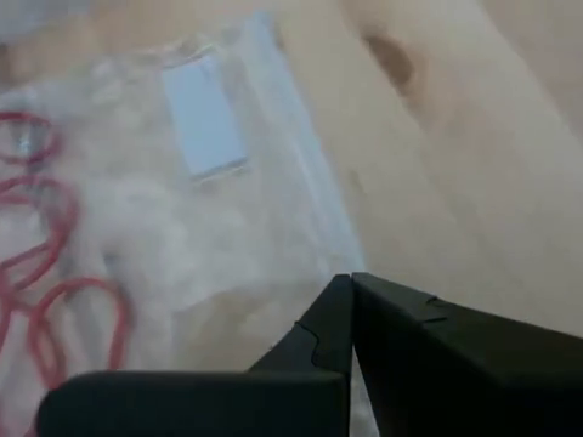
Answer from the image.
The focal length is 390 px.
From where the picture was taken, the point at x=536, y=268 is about 0.121 m away.
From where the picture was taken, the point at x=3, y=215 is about 0.143 m away.
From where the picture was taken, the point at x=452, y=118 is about 0.136 m away.
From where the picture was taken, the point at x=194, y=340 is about 0.125 m away.
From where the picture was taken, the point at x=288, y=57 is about 0.148 m away.
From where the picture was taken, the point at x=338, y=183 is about 0.134 m away.
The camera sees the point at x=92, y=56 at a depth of 0.156 m.
